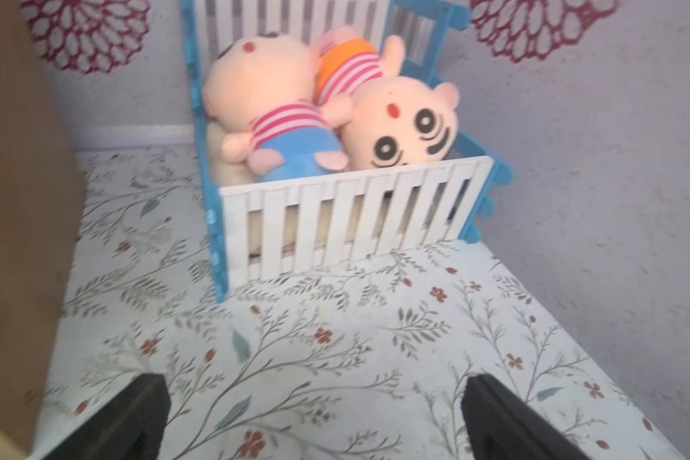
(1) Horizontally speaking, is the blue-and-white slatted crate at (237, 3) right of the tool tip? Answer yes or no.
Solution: No
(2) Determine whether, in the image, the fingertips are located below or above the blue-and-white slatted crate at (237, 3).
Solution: Below
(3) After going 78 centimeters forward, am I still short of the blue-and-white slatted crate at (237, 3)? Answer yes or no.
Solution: No
